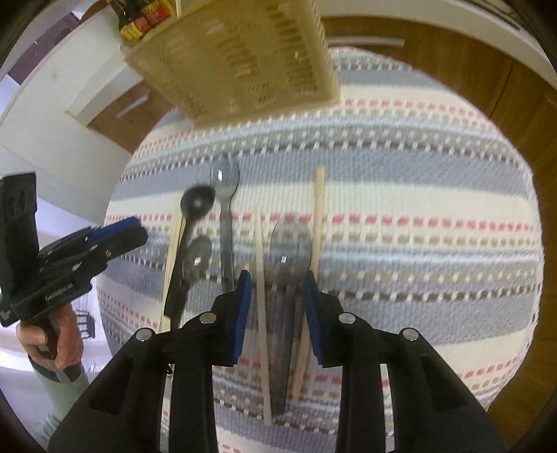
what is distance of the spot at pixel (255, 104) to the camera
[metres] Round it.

Around 0.20 metres

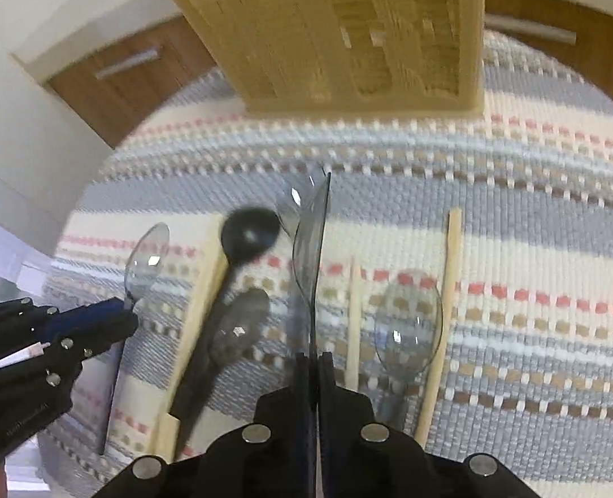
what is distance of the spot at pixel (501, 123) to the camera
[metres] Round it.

Around 0.20 metres

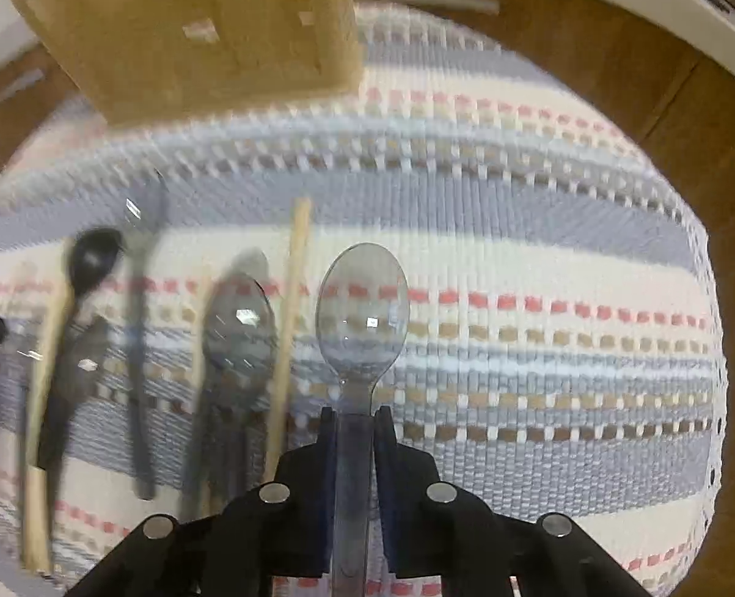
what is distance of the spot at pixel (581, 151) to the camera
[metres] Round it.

Around 0.18 metres

